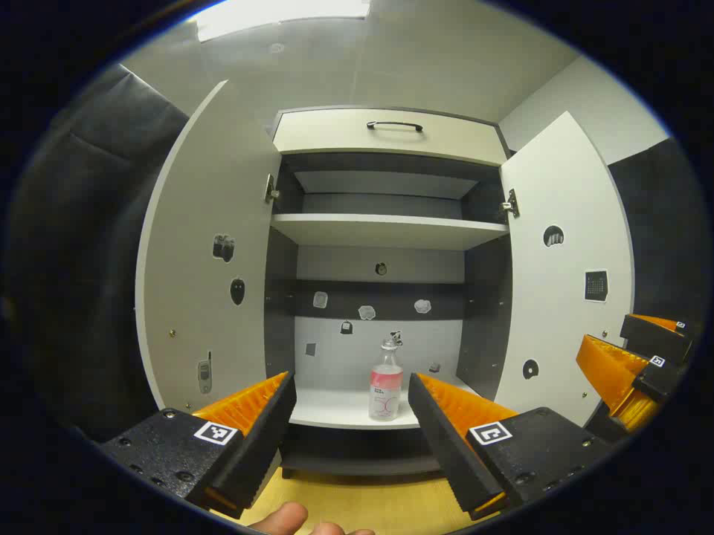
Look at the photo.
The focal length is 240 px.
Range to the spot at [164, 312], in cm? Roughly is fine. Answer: 15 cm.
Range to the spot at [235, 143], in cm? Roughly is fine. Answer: 25 cm.
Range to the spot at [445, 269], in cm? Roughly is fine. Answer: 66 cm.
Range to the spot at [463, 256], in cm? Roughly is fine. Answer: 66 cm.
